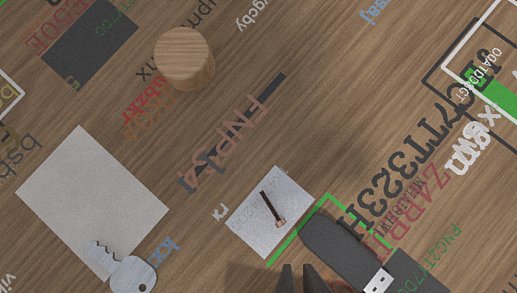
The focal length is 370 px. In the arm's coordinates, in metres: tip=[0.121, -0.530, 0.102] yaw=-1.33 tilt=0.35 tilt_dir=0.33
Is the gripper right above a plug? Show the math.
Plug: pixel (344, 254)
Where the gripper would land: (289, 251)
Offset right in the picture ~ 0.027 m
Offset up in the picture ~ 0.000 m
Picture right, in the arm's axes = (cos(yaw), sin(yaw)) = (cos(-1.33), sin(-1.33)) = (0.238, -0.971)
Picture up, in the arm's axes = (-sin(yaw), cos(yaw)) = (0.971, 0.238)
Move = offset right * picture right + offset up * picture up = 0.027 * (0.238, -0.971) + 0.000 * (0.971, 0.238) = (0.006, -0.026) m
New position = tip + move = (0.121, -0.530) + (0.006, -0.026) = (0.127, -0.556) m
Distance to move = sqrt(0.006**2 + (-0.026)**2) = 0.027 m
Lined up (within 0.02 m)? 0.027 >= 0.02, so no
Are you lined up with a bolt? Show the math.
Bolt: pixel (274, 212)
Where the gripper would land: (289, 251)
Offset right in the picture ~ -0.007 m
Offset up in the picture ~ 0.020 m
Picture right, in the arm's axes = (cos(yaw), sin(yaw)) = (cos(-1.33), sin(-1.33)) = (0.238, -0.971)
Picture up, in the arm's axes = (-sin(yaw), cos(yaw)) = (0.971, 0.238)
Move = offset right * picture right + offset up * picture up = -0.007 * (0.238, -0.971) + 0.020 * (0.971, 0.238) = (0.018, 0.012) m
New position = tip + move = (0.121, -0.530) + (0.018, 0.012) = (0.139, -0.518) m
Distance to move = sqrt(0.018**2 + 0.012**2) = 0.022 m
Lined up (within 0.02 m)? 0.022 >= 0.02, so no
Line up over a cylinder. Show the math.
Cylinder: pixel (185, 58)
Where the gripper would land: (289, 251)
Offset right in the picture ~ -0.050 m
Offset up in the picture ~ 0.099 m
Picture right, in the arm's axes = (cos(yaw), sin(yaw)) = (cos(-1.33), sin(-1.33)) = (0.238, -0.971)
Picture up, in the arm's axes = (-sin(yaw), cos(yaw)) = (0.971, 0.238)
Move = offset right * picture right + offset up * picture up = -0.050 * (0.238, -0.971) + 0.099 * (0.971, 0.238) = (0.084, 0.072) m
New position = tip + move = (0.121, -0.530) + (0.084, 0.072) = (0.205, -0.458) m
Distance to move = sqrt(0.084**2 + 0.072**2) = 0.111 m
Lined up before moving (within 0.02 m)? 0.111 >= 0.02, so no
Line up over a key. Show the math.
Key: pixel (124, 270)
Where the gripper would land: (289, 251)
Offset right in the picture ~ -0.085 m
Offset up in the picture ~ -0.008 m
Picture right, in the arm's axes = (cos(yaw), sin(yaw)) = (cos(-1.33), sin(-1.33)) = (0.238, -0.971)
Picture up, in the arm's axes = (-sin(yaw), cos(yaw)) = (0.971, 0.238)
Move = offset right * picture right + offset up * picture up = -0.085 * (0.238, -0.971) + (-0.008) * (0.971, 0.238) = (-0.028, 0.081) m
New position = tip + move = (0.121, -0.530) + (-0.028, 0.081) = (0.093, -0.449) m
Distance to move = sqrt((-0.028)**2 + 0.081**2) = 0.086 m
Lined up before moving (within 0.02 m)? 0.086 >= 0.02, so no
